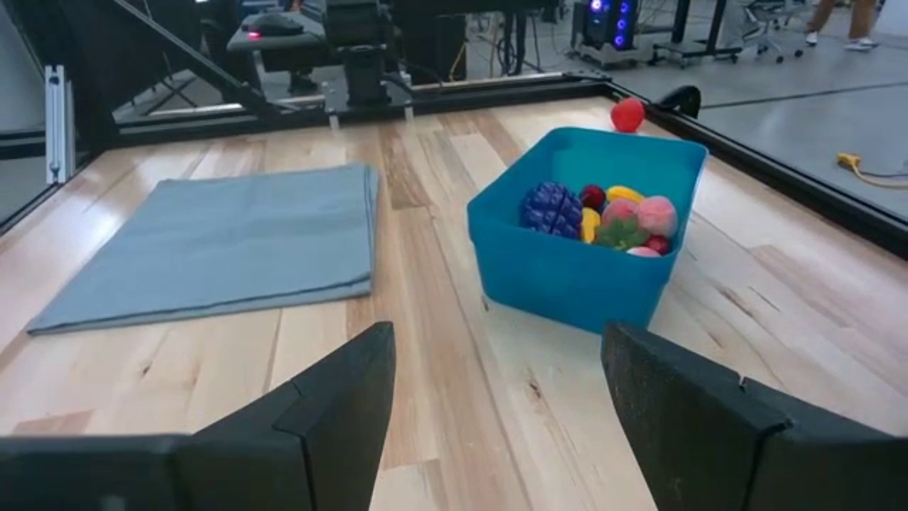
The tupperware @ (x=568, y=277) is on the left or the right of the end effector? right
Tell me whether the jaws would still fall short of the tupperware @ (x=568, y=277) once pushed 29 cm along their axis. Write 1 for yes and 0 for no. 0
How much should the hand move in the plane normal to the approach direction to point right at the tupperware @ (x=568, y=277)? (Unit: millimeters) right 55 mm, down 50 mm
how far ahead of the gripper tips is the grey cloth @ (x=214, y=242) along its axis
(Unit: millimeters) approximately 277 mm
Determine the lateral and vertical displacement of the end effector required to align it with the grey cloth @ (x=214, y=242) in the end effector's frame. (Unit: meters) left 0.218 m, down 0.071 m
